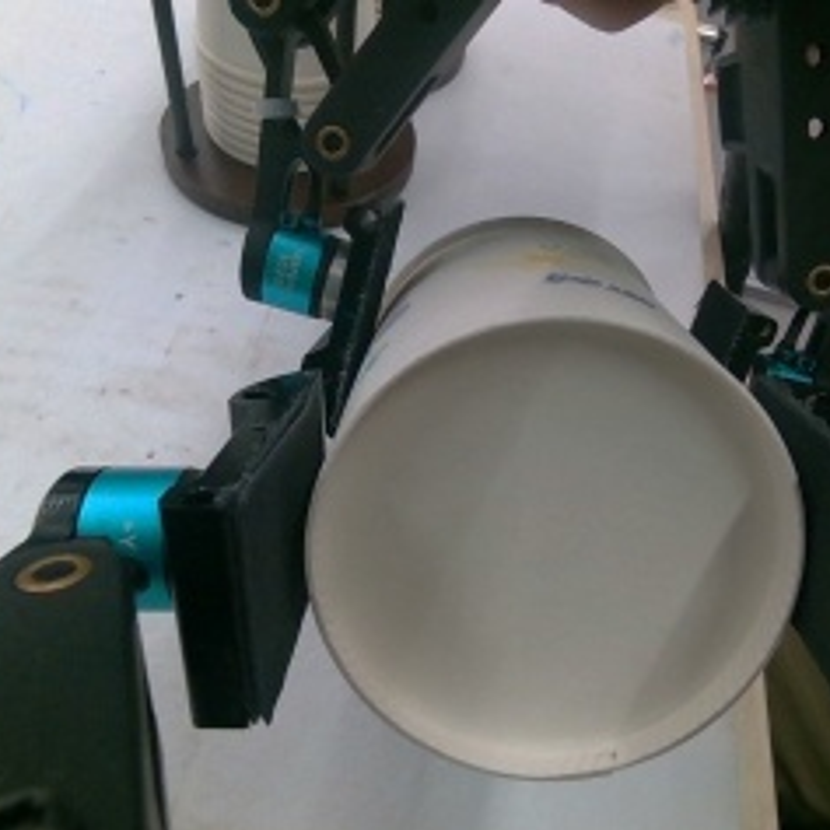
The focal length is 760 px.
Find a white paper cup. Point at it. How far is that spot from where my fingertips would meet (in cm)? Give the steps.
Where the fingertips would meet: at (531, 470), depth ≈ 11.4 cm
White paper cup: at (555, 527), depth ≈ 8.5 cm
Ahead = object depth - fingertip depth = 8.5 - 11.4 = -2.9 cm
Right of the fingertips ≈ 0.0 cm
Down from the fingertips ≈ 0.4 cm
Total distance = sqrt(ahead^2 + right^2 + down^2) = sqrt((-2.9)^2 + 0.0^2 + 0.4^2) = 2.9 cm
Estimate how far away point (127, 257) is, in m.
0.286
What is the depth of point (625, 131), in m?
0.382
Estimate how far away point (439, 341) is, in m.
0.080
